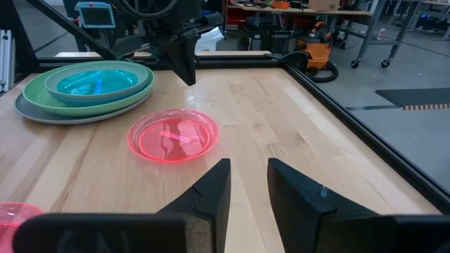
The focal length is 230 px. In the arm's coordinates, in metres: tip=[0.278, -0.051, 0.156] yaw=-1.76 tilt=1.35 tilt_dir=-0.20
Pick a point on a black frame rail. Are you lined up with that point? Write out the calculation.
Black frame rail: pixel (430, 189)
Where the gripper would land if lowered vertically: below the picture
Offset right in the picture ≈ 0.289 m
Offset up in the picture ≈ 0.141 m
Picture right, in the arm's axes = (cos(yaw), sin(yaw)) = (cos(-1.76), sin(-1.76)) = (-0.188, -0.982)
Picture up, in the arm's axes = (-sin(yaw), cos(yaw)) = (0.982, -0.188)
Move = offset right · picture right + offset up · picture up = 0.289 · (-0.188, -0.982) + 0.141 · (0.982, -0.188) = (0.084, -0.310) m
New position = tip + move = (0.278, -0.051) + (0.084, -0.310) = (0.362, -0.361) m
Length of the move = √(0.084² + (-0.310)²) = 0.321 m
Lined up (within 0.02 m)? 0.321 ≥ 0.02, so no
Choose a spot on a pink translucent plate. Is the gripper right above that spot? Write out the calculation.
Pink translucent plate: pixel (174, 134)
Where the gripper would land if lowered vertically: below the picture
Offset right in the picture ≈ -0.098 m
Offset up in the picture ≈ 0.260 m
Picture right, in the arm's axes = (cos(yaw), sin(yaw)) = (cos(-1.76), sin(-1.76)) = (-0.188, -0.982)
Picture up, in the arm's axes = (-sin(yaw), cos(yaw)) = (0.982, -0.188)
Move = offset right · picture right + offset up · picture up = -0.098 · (-0.188, -0.982) + 0.260 · (0.982, -0.188) = (0.274, 0.047) m
New position = tip + move = (0.278, -0.051) + (0.274, 0.047) = (0.552, -0.004) m
Length of the move = √(0.274² + 0.047²) = 0.278 m
Lined up (within 0.02 m)? 0.278 ≥ 0.02, so no
